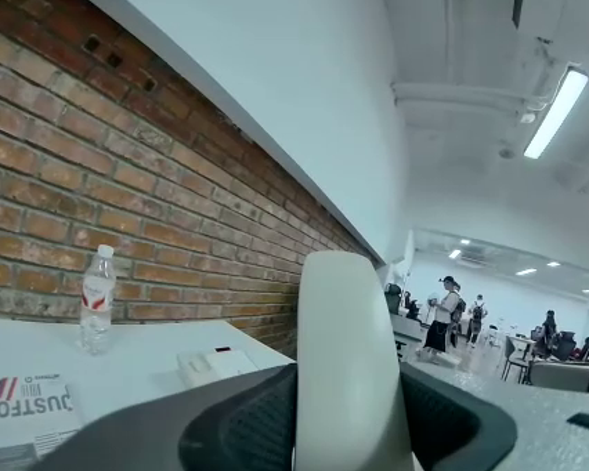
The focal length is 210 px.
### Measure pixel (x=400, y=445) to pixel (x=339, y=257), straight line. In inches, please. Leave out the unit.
3.8

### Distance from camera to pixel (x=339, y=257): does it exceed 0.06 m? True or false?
True

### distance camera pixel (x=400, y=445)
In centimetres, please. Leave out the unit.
5.0

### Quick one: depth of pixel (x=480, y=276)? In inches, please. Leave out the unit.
125.3

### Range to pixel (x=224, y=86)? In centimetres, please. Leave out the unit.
51.3

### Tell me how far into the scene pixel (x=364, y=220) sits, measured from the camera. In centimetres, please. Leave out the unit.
160.5

